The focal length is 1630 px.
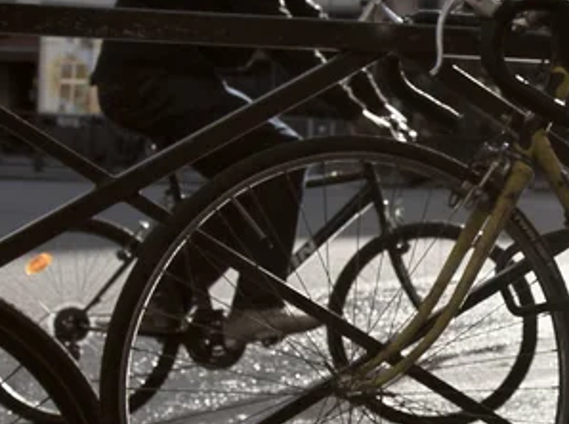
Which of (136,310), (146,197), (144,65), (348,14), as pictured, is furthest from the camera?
(348,14)

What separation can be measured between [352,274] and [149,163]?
3.67 feet

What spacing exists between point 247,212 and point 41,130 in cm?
42

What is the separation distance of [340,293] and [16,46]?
41.0 metres

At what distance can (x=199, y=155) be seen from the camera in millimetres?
2985

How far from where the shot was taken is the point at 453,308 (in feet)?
9.67

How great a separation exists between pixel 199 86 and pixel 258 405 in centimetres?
208

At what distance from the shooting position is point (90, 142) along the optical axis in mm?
34729

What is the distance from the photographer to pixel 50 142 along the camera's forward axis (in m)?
3.10

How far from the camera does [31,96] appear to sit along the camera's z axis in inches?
1922

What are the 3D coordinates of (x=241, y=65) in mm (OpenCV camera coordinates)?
(-128, -436, 4856)

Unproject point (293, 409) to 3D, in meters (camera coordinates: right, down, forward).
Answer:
(0.02, 0.39, 3.20)

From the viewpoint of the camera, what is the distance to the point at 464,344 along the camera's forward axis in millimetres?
3220

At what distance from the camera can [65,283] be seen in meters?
5.73

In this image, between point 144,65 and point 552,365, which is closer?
point 552,365

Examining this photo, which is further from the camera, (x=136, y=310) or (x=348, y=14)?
(x=348, y=14)

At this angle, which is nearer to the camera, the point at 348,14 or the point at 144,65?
the point at 144,65

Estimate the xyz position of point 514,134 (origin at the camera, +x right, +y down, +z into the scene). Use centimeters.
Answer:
(42, -14, 296)

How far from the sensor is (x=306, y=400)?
10.3 feet

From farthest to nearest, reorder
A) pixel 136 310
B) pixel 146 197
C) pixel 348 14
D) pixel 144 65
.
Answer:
pixel 348 14 > pixel 144 65 > pixel 146 197 > pixel 136 310

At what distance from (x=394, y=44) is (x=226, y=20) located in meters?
0.32

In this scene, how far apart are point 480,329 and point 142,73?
2347 mm

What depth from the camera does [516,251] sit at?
9.74 ft
